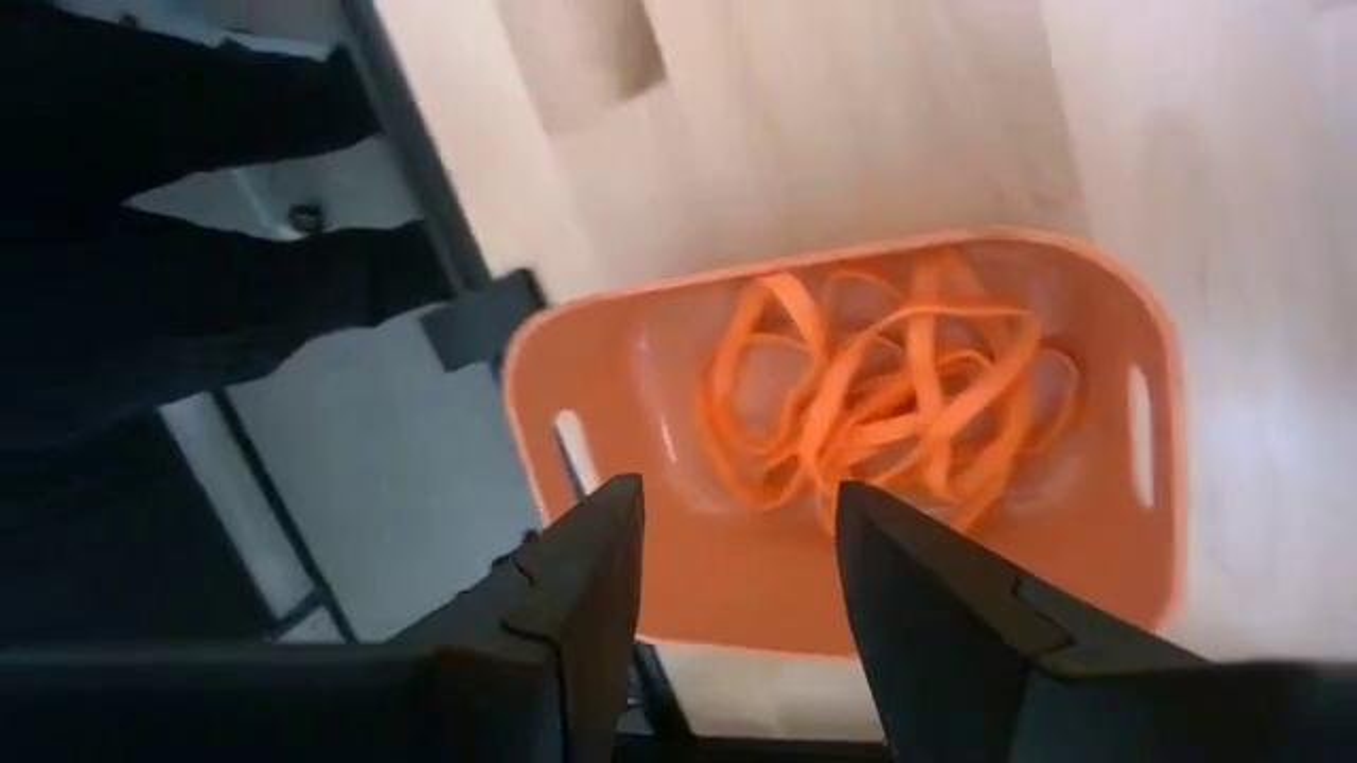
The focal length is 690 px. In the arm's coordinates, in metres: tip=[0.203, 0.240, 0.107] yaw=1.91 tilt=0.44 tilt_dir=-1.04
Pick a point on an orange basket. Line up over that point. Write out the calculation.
Orange basket: at (849, 403)
Where the gripper would land: (864, 327)
Gap right in the image ≈ -0.003 m
Gap up in the image ≈ -0.026 m
Image right, in the arm's axes = (cos(yaw), sin(yaw)) = (cos(1.91), sin(1.91)) = (-0.333, 0.943)
Image up, in the arm's axes = (-sin(yaw), cos(yaw)) = (-0.943, -0.333)
Move = gap right × image right + gap up × image up = -0.003 × (-0.333, 0.943) + (-0.026) × (-0.943, -0.333) = (0.026, 0.006) m
New position = tip + move = (0.203, 0.240) + (0.026, 0.006) = (0.229, 0.246) m
Length of the move = √(0.026² + 0.006²) = 0.027 m
Already lined up (within 0.02 m)? 0.027 ≥ 0.02, so no
